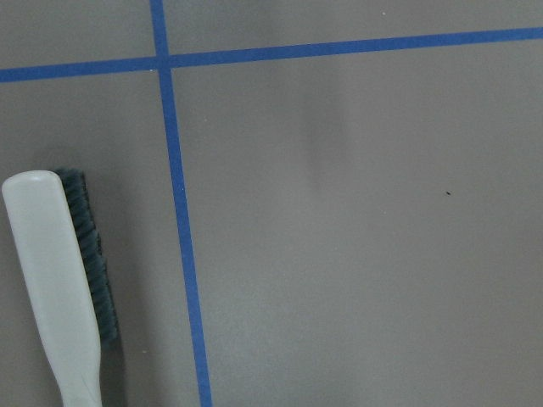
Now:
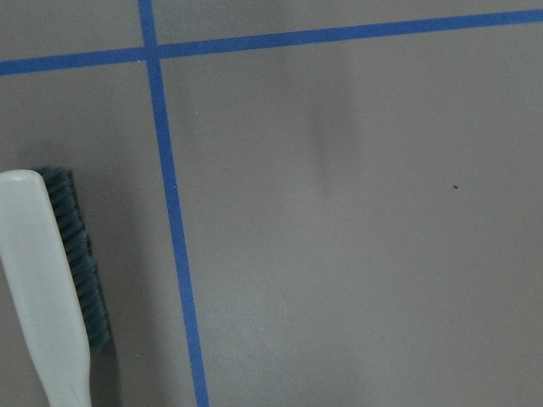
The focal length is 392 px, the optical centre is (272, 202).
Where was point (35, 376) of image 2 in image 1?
[43, 372]
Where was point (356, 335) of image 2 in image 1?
[354, 334]
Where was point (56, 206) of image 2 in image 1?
[71, 205]
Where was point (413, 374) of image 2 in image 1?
[408, 372]
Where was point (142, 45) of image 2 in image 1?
[154, 55]
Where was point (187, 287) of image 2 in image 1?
[192, 286]
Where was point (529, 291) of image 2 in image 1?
[517, 293]
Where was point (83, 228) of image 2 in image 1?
[94, 228]
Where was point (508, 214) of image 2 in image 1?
[498, 219]
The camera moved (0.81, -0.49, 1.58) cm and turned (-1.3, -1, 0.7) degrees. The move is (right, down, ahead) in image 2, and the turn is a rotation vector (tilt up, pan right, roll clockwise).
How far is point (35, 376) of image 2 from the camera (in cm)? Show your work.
In image 1: (43, 372)
Lens distortion: small
Without the rotation = (43, 372) rotated by (1.3, 1, -0.7) degrees = (56, 363)
Disparity in x = 56 - 35 = 21 px
Pixels from centre = 56 - 272 = -216 px
Depth = (focal length · move right - pixels from centre · move ahead) / disparity = (392 · 0.81 - (-216) · 1.58) / 21 = (317.52 - (-341.28)) / 21 = 658.8 / 21 = 31.4 cm
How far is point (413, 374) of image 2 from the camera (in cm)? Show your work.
In image 1: (408, 372)
Lens distortion: small
Without the rotation = (408, 372) rotated by (1.3, 1, -0.7) degrees = (416, 361)
Disparity in y = 361 - 374 = -13 px
Pixels from centre = 361 - 202 = 159 px
Depth = (focal length · move down - pixels from centre · move ahead) / disparity = (392 · (-0.49) - 159 · 1.58) / (-13) = (-192.08 - 251.22) / (-13) = -443.3 / (-13) = 34.1 cm
